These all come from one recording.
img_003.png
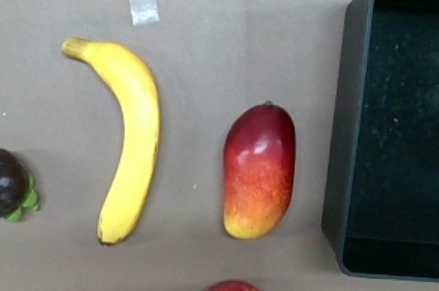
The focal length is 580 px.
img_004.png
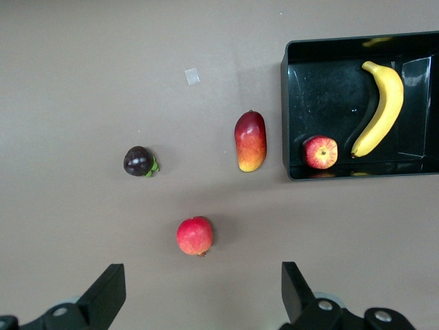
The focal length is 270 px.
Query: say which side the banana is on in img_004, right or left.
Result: right
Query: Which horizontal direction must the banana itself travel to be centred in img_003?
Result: right
